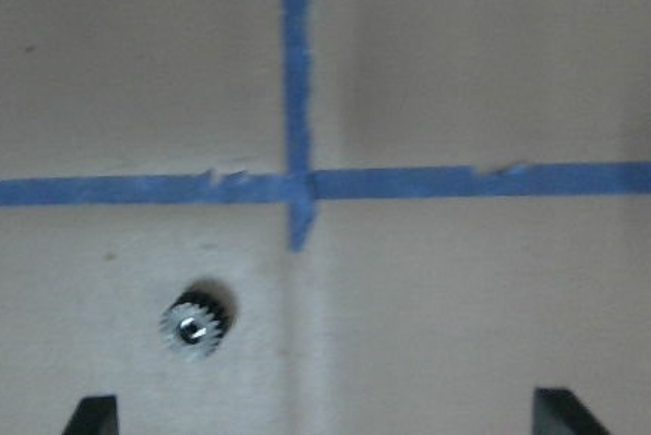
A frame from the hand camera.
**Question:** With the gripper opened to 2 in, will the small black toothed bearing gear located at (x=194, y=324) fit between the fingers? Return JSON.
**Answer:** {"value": true}

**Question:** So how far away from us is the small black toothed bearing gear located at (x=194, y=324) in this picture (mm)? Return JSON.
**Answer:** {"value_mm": 272}

